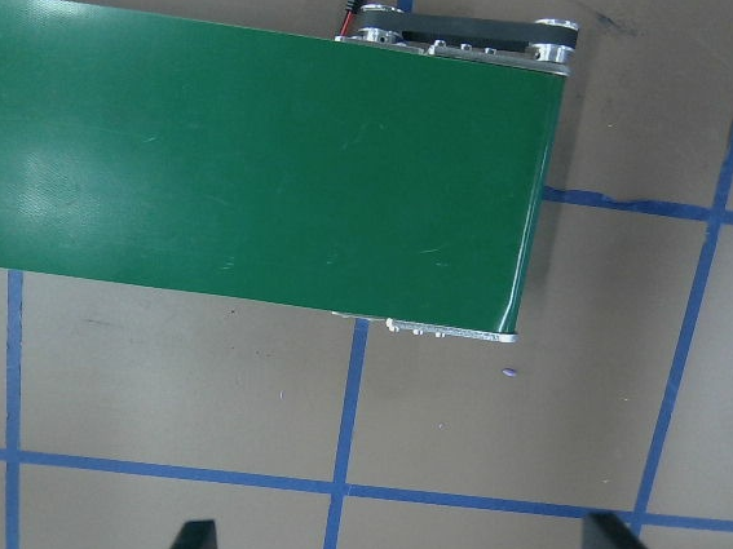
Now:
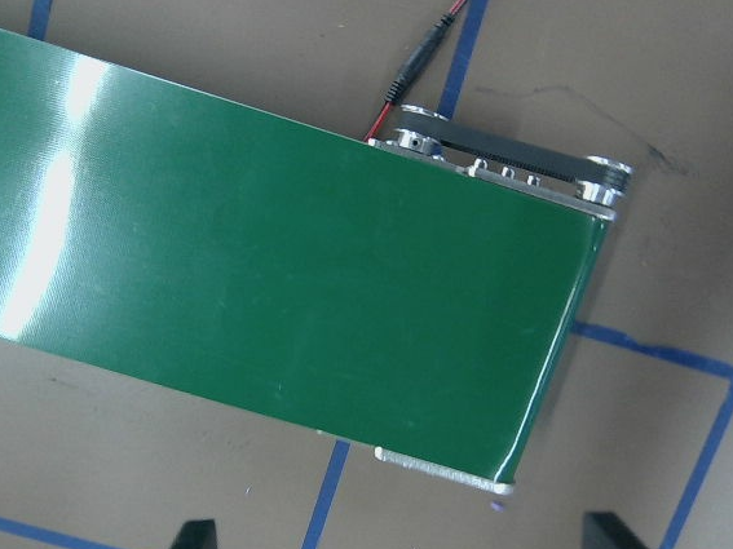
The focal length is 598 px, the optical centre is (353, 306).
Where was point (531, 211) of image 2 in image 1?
[492, 78]
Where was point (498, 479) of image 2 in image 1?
[502, 331]
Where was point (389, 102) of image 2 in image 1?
[351, 11]
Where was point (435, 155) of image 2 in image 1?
[397, 43]
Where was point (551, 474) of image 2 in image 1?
[554, 336]
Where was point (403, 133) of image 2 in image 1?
[367, 31]
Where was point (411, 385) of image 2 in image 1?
[410, 256]
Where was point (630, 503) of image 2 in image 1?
[631, 351]
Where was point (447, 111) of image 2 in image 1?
[406, 6]
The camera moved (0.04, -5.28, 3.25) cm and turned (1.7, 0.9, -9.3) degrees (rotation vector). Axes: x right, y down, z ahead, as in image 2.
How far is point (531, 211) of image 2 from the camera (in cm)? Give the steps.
In image 1: (492, 78)
Lens distortion: small
Without the rotation = (492, 78) rotated by (-1.7, -0.9, 9.3) degrees = (514, 123)
Shift in y = 123 − 211 = -88 px
Pixels from centre = 123 − 306 = -183 px
Depth = (focal length × move down − pixels from centre × move ahead) / shift = (598 × (-5.28) − (-183) × 3.25) / (-88) = (-3157.44 − (-594.75)) / (-88) = -2562.69 / (-88) = 29.1 cm
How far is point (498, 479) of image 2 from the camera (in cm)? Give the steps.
In image 1: (502, 331)
Lens distortion: small
Without the rotation = (502, 331) rotated by (-1.7, -0.9, 9.3) degrees = (485, 372)
Shift in y = 372 − 479 = -107 px
Pixels from centre = 372 − 306 = 66 px
Depth = (focal length × move down − pixels from centre × move ahead) / shift = (598 × (-5.28) − 66 × 3.25) / (-107) = (-3157.44 − 214.5) / (-107) = -3371.94 / (-107) = 31.5 cm
